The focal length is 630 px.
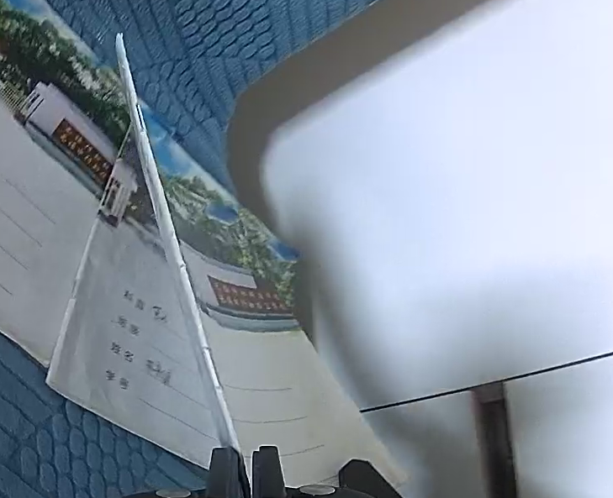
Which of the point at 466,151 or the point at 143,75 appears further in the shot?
the point at 466,151

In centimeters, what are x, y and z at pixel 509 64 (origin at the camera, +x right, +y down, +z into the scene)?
(15.5, -14.2, 44.7)

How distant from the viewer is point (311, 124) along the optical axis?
0.54 metres

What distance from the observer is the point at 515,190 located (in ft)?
1.41

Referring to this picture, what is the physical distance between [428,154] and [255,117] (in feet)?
0.60

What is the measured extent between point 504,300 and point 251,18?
0.26 metres

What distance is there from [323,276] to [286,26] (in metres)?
0.20

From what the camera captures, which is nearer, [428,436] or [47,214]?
[47,214]

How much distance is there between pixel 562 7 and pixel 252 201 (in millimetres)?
316

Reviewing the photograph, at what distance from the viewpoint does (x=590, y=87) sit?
0.41m

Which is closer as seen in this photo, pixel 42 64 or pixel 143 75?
pixel 42 64

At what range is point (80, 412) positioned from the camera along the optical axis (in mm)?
269

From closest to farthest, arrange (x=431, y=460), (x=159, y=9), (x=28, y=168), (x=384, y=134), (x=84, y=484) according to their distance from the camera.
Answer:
(x=84, y=484) → (x=28, y=168) → (x=159, y=9) → (x=431, y=460) → (x=384, y=134)

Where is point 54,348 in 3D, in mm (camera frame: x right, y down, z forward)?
(-116, 45, 269)

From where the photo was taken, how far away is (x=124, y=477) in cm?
27.6

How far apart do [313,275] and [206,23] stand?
0.729 feet

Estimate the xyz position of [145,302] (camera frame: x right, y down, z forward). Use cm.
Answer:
(-8.6, 2.8, 32.7)

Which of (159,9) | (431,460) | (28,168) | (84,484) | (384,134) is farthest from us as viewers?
(384,134)

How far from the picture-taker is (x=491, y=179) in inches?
17.45

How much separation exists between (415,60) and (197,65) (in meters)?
0.18

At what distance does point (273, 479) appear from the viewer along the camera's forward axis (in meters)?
0.12

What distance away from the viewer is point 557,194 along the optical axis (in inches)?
16.24

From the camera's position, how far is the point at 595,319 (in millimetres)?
383
